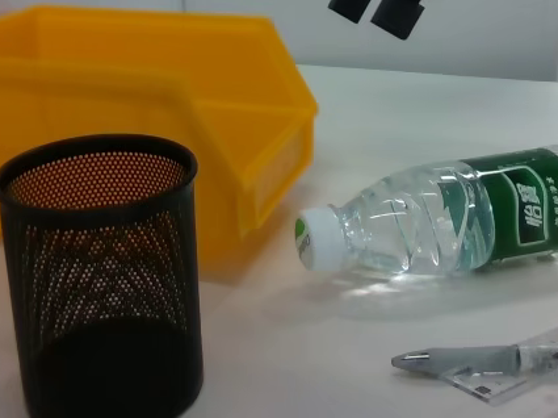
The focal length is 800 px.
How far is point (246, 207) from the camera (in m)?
0.43
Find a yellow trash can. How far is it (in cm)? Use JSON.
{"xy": [118, 90], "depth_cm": 42.7}
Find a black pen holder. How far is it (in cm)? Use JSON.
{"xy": [105, 275], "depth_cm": 31.3}
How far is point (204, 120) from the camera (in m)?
0.41
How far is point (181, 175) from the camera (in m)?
0.35
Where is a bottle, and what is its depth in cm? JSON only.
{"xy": [472, 213], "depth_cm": 42.5}
